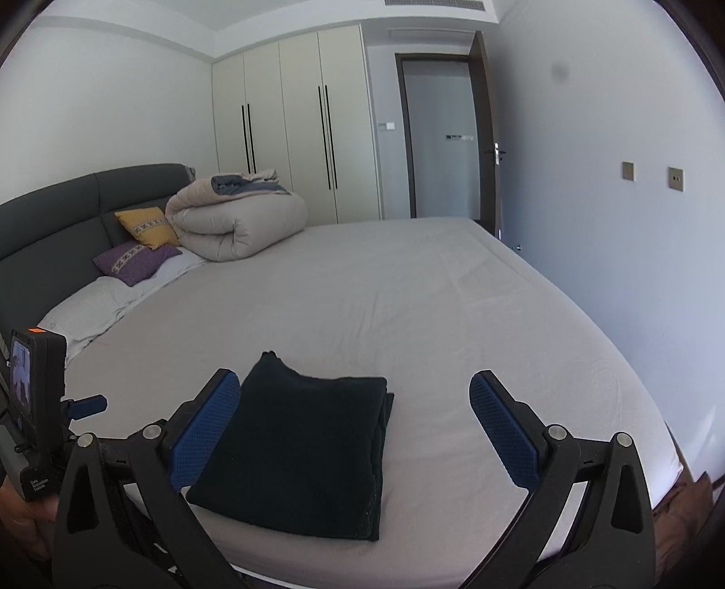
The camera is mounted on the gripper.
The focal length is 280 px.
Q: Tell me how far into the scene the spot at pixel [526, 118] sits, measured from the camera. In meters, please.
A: 1.54 meters
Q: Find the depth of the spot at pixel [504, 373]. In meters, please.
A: 0.49 meters
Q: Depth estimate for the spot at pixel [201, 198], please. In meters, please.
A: 1.32 meters
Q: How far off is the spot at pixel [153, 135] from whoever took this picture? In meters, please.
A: 1.57 meters
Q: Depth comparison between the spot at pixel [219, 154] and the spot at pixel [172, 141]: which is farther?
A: the spot at pixel [219, 154]
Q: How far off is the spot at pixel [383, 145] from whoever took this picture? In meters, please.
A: 2.46 meters
